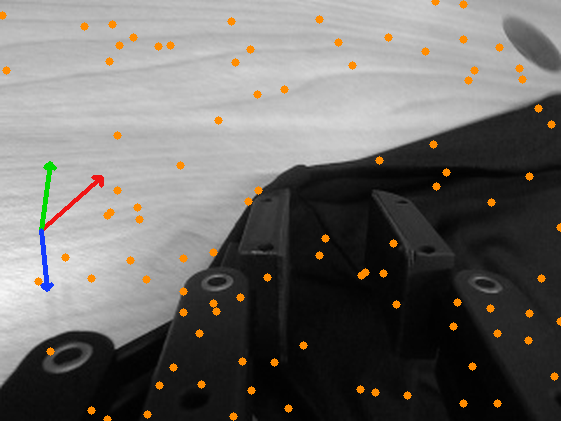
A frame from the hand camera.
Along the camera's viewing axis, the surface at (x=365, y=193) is 13 centimetres out.
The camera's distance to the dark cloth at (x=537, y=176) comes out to 17 centimetres.
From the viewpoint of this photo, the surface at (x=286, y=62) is 15 centimetres away.
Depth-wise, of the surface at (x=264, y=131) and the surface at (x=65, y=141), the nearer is the surface at (x=65, y=141).
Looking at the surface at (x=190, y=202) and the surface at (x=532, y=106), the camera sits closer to the surface at (x=190, y=202).
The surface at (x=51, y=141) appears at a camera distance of 11 centimetres.
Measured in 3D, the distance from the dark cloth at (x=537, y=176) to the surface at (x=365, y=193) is 11 centimetres.
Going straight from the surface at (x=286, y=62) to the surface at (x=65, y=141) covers 9 centimetres.
